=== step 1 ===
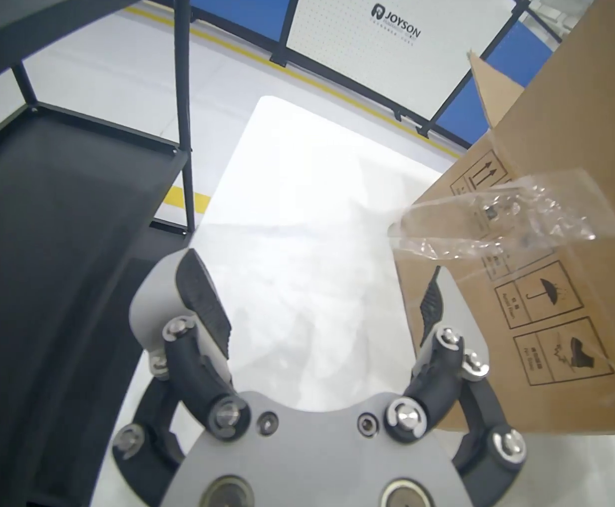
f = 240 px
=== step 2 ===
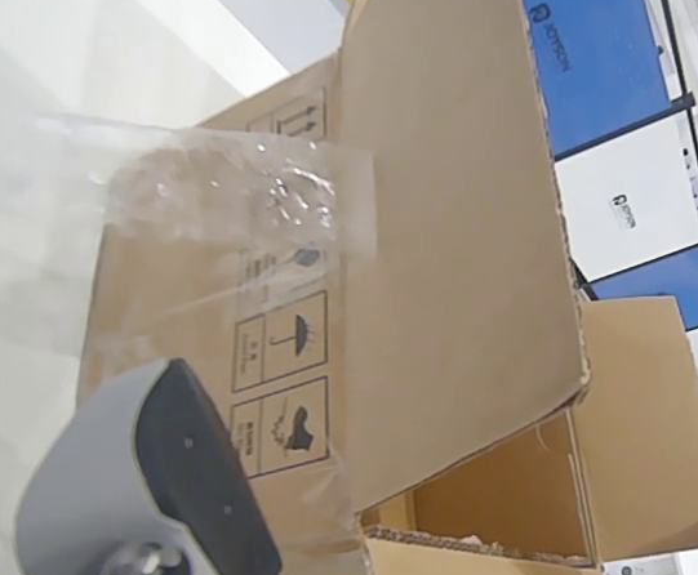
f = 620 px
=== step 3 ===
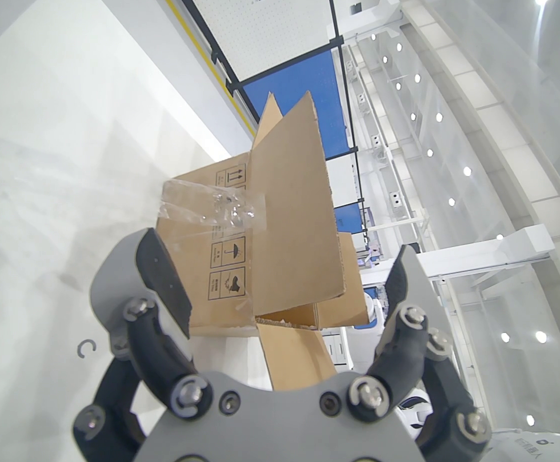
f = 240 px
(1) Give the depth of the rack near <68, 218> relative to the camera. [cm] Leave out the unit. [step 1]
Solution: 41.8
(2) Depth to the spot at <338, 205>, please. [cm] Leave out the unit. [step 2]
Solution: 26.1
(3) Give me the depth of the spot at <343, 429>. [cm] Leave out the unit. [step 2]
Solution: 22.8
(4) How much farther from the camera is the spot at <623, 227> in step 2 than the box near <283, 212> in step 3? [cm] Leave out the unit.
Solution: 348.2
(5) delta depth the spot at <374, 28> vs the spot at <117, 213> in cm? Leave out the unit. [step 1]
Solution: 124.6
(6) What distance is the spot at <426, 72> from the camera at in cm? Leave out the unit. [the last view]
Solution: 566.3
